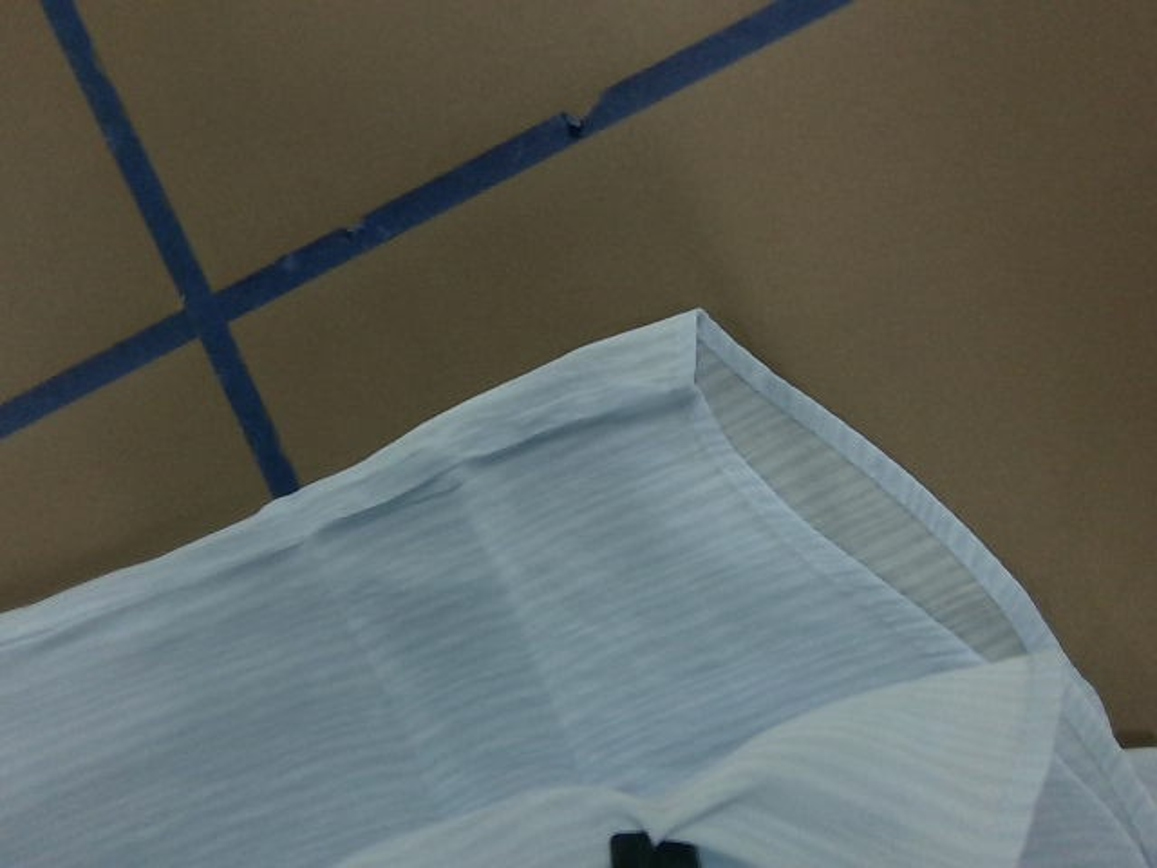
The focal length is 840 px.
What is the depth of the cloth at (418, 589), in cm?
24.9
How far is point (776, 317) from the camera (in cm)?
23.4
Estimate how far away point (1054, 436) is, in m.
0.23
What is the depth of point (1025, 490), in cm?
22.9
